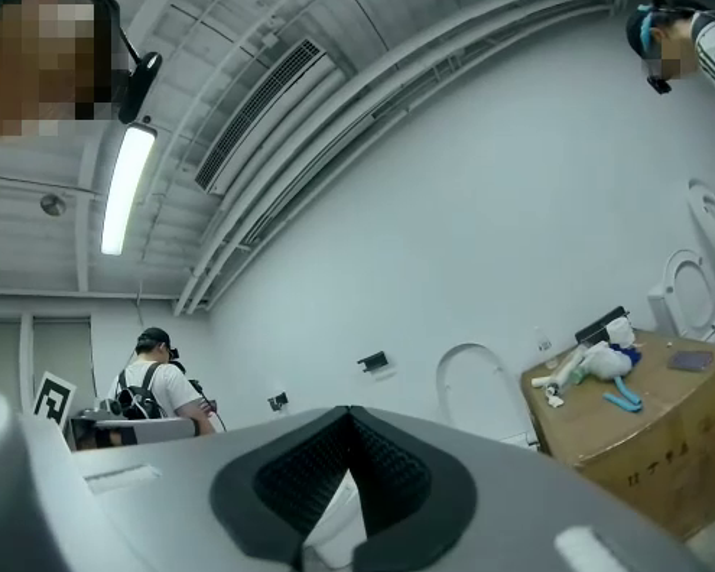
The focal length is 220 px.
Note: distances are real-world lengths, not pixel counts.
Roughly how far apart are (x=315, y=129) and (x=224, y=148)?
2.192ft

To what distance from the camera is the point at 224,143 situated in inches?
50.39

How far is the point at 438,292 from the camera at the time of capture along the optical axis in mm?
1269

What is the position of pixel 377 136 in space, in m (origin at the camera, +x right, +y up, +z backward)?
(0.155, 1.160, -1.519)

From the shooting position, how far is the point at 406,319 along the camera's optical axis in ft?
4.48

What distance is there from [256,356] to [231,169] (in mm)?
1858

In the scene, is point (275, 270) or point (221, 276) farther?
point (221, 276)

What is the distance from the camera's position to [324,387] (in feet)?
5.51

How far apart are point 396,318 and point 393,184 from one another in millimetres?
956

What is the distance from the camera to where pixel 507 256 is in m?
1.07

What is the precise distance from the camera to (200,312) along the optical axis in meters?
2.88

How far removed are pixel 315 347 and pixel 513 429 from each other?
1.48 metres

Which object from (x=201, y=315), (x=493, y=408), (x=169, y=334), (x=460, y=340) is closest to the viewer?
(x=493, y=408)

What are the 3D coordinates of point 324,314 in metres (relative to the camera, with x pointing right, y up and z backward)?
(-0.270, -0.227, -1.739)

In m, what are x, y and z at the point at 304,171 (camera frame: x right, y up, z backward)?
(-0.449, 0.979, -1.722)

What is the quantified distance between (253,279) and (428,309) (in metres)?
1.94

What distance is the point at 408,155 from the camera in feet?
4.78

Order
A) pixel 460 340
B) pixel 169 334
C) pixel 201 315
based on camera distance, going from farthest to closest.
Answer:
pixel 201 315 > pixel 169 334 > pixel 460 340

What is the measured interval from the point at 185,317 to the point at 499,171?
3876mm

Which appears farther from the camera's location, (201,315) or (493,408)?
(201,315)

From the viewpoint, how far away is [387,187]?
5.000 ft

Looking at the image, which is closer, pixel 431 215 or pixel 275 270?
pixel 431 215

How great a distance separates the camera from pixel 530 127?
100.1cm
